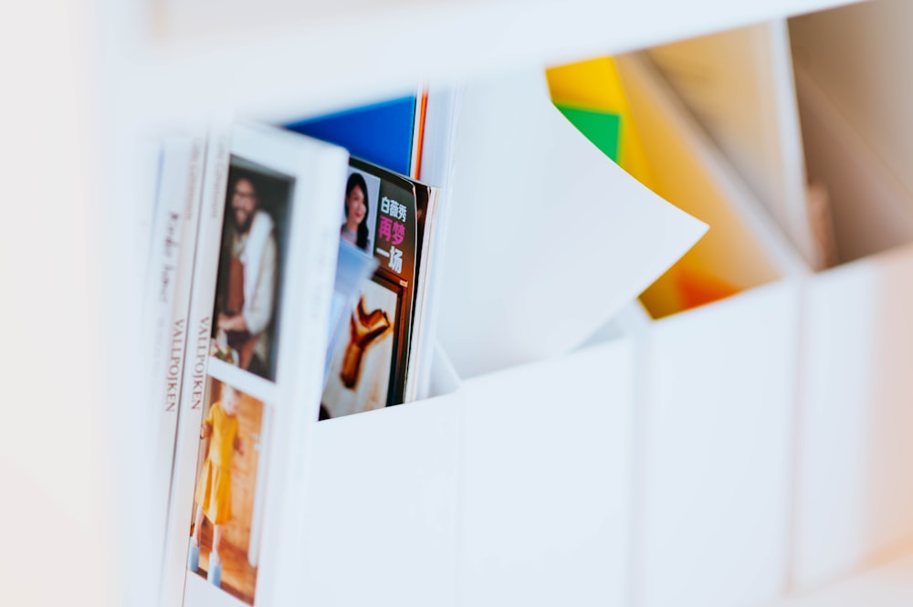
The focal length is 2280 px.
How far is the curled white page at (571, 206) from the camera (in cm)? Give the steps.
Endpoints: (534, 71), (534, 361)
Actual span ~ 16.8 cm
Span in pixels = 361 - 71 = 290 px
Depth = focal length * actual span / span in pixels = 2280 * 16.8 / 290 = 132.1 cm
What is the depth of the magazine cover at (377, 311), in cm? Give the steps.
Endpoints: (387, 169), (359, 413)
Actual span ~ 13.7 cm
Span in pixels = sqrt((387 - 359)**2 + (413 - 169)**2) = 246 px
Depth = focal length * actual span / span in pixels = 2280 * 13.7 / 246 = 127.0 cm
